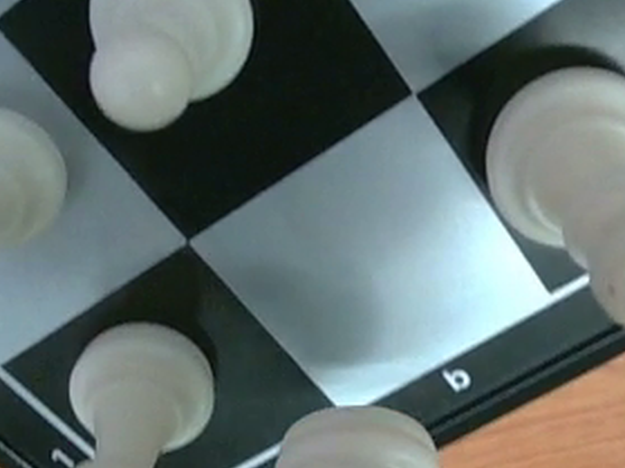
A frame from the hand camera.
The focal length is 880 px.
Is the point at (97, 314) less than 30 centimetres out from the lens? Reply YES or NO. YES
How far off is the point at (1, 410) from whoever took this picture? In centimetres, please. roughly 11.6 centimetres
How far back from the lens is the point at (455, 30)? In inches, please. roughly 3.6 inches
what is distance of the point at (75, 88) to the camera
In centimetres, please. roughly 9.5 centimetres
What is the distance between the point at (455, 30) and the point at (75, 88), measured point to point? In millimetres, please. roughly 41 millimetres
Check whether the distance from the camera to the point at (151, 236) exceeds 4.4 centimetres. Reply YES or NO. YES
